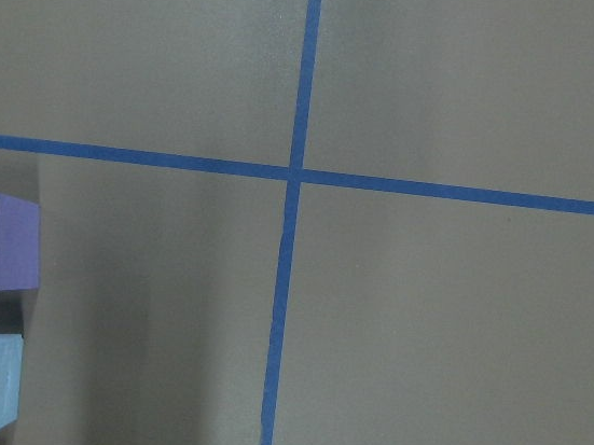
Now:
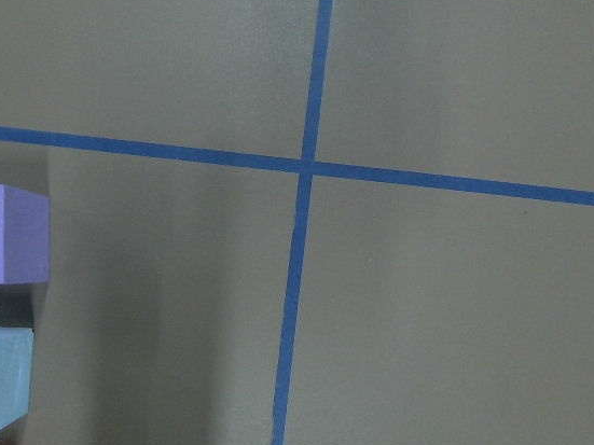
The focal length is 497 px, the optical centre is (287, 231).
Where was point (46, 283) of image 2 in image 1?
[36, 290]
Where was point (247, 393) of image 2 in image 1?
[236, 398]
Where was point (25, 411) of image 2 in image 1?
[14, 416]
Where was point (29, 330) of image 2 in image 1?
[19, 336]
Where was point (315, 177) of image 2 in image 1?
[303, 184]
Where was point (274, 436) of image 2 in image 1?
[262, 441]
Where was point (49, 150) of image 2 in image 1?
[39, 157]
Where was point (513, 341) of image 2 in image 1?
[497, 345]
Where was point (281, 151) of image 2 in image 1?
[270, 159]
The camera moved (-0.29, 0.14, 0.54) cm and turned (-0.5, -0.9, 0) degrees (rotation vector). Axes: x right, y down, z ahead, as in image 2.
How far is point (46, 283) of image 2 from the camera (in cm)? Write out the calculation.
In image 1: (36, 290)
Lens distortion: small
Without the rotation = (36, 290) rotated by (0.5, 0.9, 0) degrees = (46, 285)
Parallax in y = 285 − 283 = 2 px, too small to triangulate
Depth by eye ≈ 36.0 cm
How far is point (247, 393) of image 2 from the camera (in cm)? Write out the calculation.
In image 1: (236, 398)
Lens distortion: small
Without the rotation = (236, 398) rotated by (0.5, 0.9, 0) degrees = (244, 393)
Parallax in x = 244 − 247 = -3 px, too small to triangulate
Depth by eye ≈ 36.0 cm
